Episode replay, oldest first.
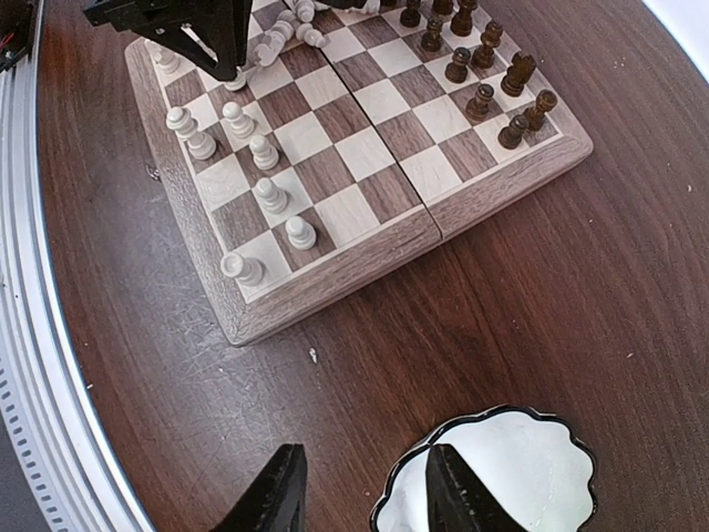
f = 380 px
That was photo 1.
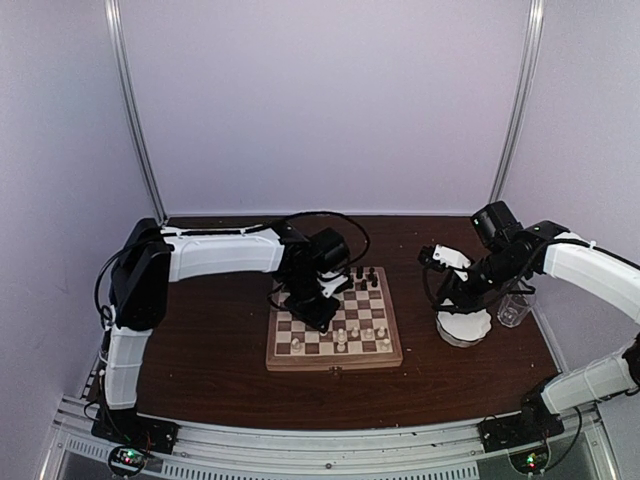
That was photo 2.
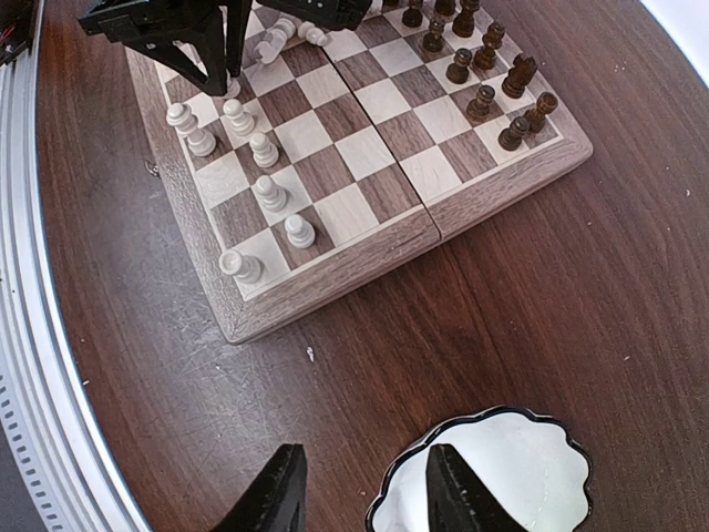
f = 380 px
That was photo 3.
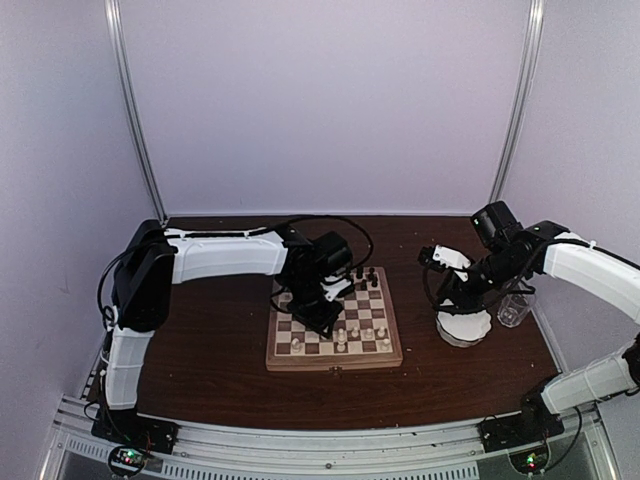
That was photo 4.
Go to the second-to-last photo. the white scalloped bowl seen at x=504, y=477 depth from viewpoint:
190 mm
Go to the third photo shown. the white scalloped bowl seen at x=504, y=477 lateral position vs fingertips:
Right by 85 mm
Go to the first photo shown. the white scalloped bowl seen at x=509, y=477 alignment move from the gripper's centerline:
Right by 90 mm; down by 110 mm
